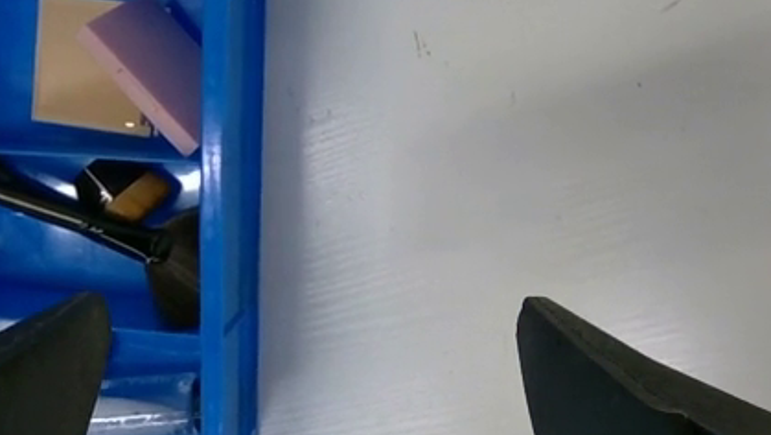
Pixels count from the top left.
1. By how much should the gripper move forward to bring its tips level with the silver tube at (x=131, y=419)?
about 8.0 centimetres
2. Before grasping the silver tube at (x=131, y=419), does the gripper need to go left? (Y/N)
Y
